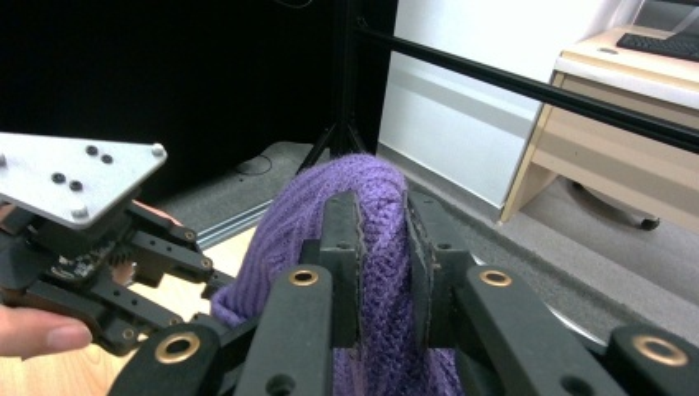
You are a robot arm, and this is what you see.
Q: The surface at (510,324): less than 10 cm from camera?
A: Yep
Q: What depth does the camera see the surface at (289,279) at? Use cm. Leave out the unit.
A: 6.8
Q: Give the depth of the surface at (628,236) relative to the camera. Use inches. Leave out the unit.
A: 59.3
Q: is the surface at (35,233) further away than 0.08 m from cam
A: Yep
